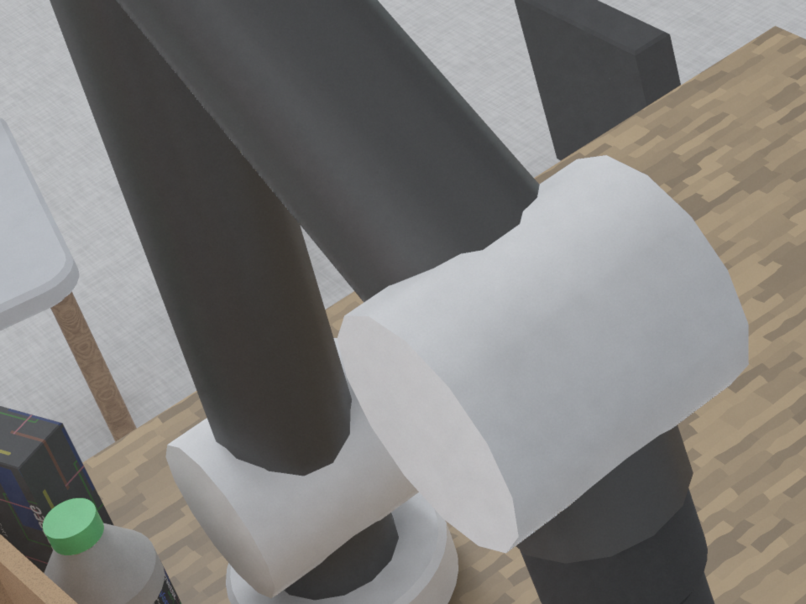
Taking the spot at <236, 481> as the reference, how far behind it is the spot at <716, 194> in depth?
Answer: 0.33 metres.
Taking the spot at <39, 304> as the reference, how far behind it is the spot at <329, 304> in depth?
Answer: 0.62 metres.
Taking the spot at <192, 62> as the reference, how far behind it is the spot at <198, 528> in depth?
Answer: 0.50 metres.
How far back from the lens is the spot at <399, 455>?
Answer: 0.75 metres.
How distant is the spot at <192, 62> from the spot at <716, 194>?
Answer: 0.69 metres.
